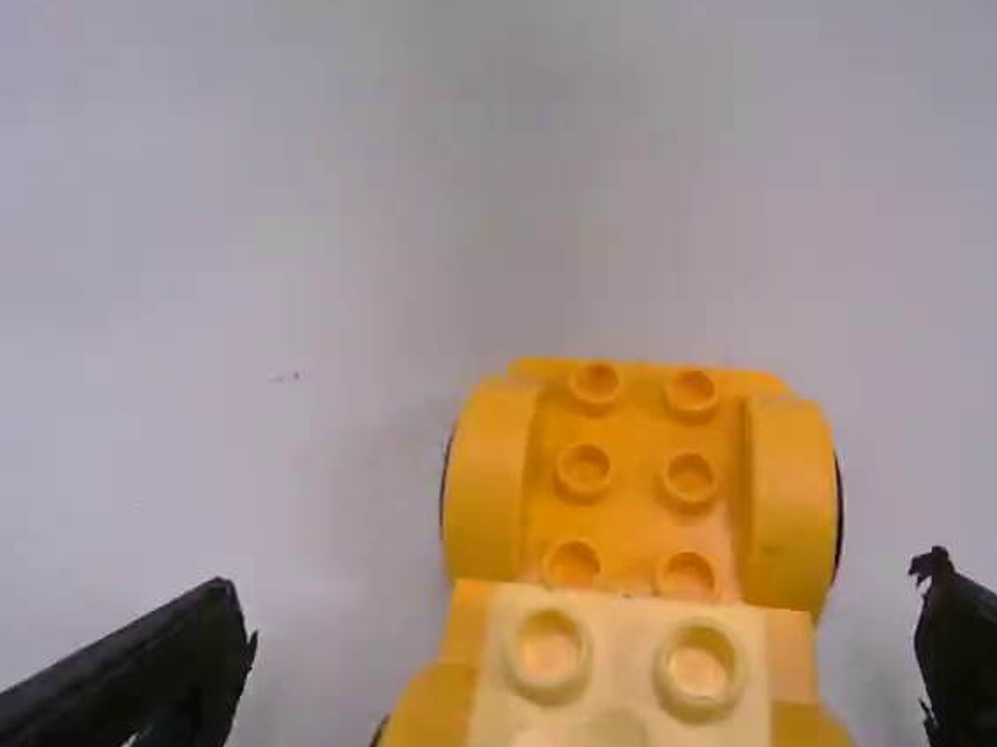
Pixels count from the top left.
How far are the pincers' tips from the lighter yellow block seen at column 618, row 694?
0.021 m
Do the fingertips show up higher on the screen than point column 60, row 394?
no
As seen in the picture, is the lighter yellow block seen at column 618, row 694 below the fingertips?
yes
